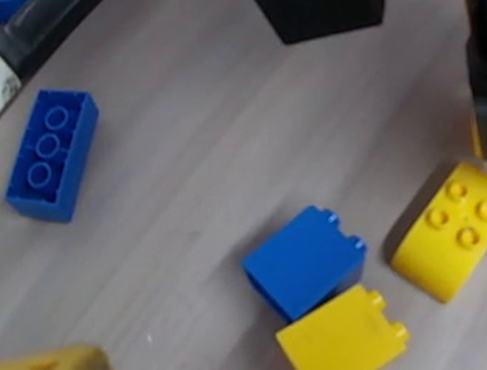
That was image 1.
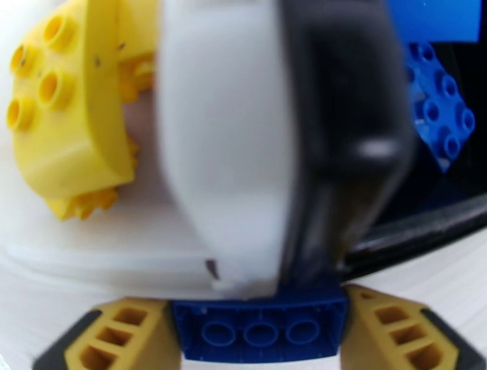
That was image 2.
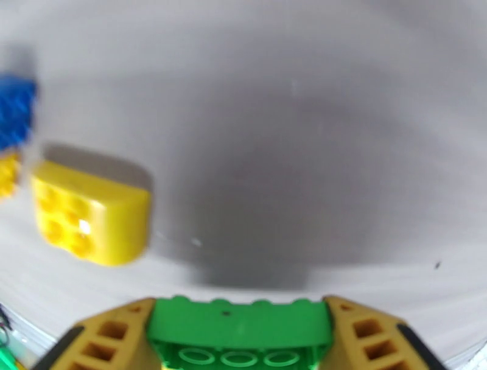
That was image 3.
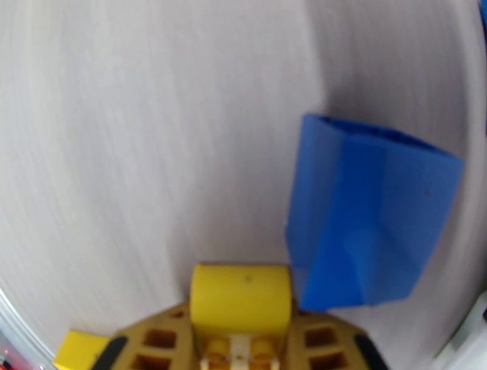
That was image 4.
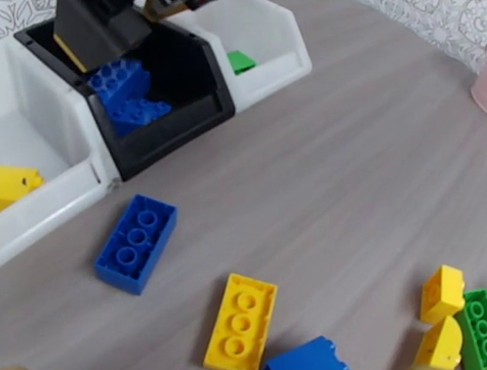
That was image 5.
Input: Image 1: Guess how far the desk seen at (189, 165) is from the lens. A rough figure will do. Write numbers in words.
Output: twenty-nine centimetres
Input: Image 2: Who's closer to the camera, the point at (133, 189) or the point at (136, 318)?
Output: the point at (136, 318)
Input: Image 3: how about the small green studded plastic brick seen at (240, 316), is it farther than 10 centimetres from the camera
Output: no
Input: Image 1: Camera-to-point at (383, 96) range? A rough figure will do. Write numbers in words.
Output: twenty-nine centimetres
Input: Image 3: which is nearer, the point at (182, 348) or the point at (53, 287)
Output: the point at (182, 348)
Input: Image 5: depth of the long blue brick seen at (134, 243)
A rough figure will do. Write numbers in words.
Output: twenty-seven centimetres
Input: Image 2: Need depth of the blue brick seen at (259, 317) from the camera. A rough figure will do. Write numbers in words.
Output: eight centimetres
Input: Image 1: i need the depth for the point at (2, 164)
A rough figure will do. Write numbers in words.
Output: thirty centimetres
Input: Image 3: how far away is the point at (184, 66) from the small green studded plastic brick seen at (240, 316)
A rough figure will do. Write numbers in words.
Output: eight centimetres
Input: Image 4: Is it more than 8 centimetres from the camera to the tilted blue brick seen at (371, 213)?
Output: no
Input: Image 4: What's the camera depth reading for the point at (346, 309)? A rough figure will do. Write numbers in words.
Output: ten centimetres
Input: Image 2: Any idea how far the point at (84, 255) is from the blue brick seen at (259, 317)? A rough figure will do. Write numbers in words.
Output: nine centimetres
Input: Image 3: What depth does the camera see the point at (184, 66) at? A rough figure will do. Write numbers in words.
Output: eight centimetres
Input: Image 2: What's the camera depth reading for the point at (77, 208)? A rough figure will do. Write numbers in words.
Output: six centimetres
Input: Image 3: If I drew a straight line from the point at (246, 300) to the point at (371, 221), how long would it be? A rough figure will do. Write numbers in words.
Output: seven centimetres
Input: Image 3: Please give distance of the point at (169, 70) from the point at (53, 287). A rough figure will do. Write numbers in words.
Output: seventeen centimetres
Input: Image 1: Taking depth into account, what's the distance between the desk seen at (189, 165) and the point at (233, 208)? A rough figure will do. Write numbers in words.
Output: three centimetres
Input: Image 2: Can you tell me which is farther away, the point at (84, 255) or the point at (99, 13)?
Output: the point at (84, 255)
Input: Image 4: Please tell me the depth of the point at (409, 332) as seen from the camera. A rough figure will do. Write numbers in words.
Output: eleven centimetres
